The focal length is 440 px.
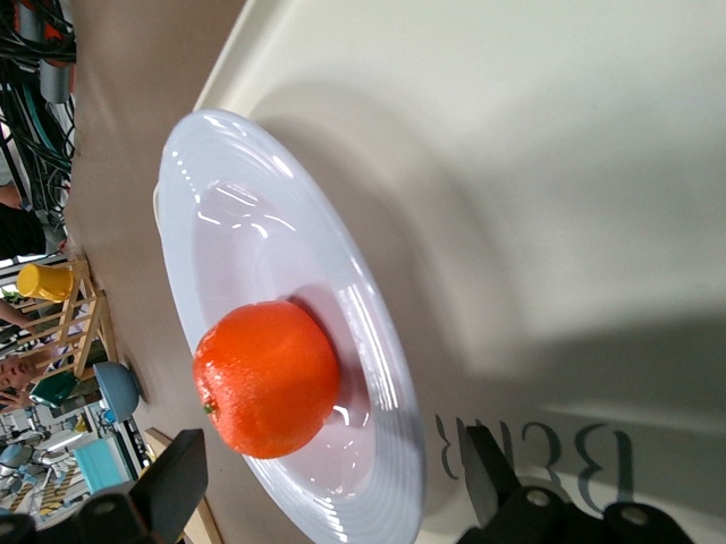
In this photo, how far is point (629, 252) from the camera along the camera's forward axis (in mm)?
106

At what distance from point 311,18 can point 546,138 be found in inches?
4.12

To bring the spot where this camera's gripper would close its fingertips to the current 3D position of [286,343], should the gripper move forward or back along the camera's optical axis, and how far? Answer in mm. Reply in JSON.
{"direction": "forward", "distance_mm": 30}

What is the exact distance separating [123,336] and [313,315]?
773 mm

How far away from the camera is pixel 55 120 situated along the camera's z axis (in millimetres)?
660

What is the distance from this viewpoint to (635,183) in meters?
0.100

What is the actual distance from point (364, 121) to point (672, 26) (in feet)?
0.317

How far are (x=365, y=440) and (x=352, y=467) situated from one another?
0.022 meters

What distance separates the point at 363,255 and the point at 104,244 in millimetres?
638

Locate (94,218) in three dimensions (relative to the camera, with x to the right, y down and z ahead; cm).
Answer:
(-42.2, -8.7, 67.8)

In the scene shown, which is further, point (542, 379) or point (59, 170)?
point (59, 170)

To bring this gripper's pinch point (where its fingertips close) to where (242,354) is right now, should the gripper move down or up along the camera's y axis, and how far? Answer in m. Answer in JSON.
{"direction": "up", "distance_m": 0.025}

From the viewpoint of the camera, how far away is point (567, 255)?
0.389 ft

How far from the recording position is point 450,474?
0.616 ft

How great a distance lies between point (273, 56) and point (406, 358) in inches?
5.60

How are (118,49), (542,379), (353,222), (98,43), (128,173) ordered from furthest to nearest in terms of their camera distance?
1. (128,173)
2. (98,43)
3. (118,49)
4. (353,222)
5. (542,379)

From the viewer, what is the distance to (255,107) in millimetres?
213

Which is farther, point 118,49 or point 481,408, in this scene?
point 118,49

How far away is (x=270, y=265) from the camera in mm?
229

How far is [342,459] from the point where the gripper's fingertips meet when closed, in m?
0.077

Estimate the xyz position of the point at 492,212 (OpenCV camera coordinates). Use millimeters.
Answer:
(38, -18, 132)

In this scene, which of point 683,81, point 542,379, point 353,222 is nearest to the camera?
point 683,81

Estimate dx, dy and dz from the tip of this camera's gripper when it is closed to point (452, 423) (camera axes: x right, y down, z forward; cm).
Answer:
(4.6, 0.1, 1.3)

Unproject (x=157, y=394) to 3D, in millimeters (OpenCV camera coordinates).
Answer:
(-353, 205, 738)

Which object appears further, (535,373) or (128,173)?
(128,173)

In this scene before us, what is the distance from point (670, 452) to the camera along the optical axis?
113 millimetres

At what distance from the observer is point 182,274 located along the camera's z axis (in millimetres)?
278
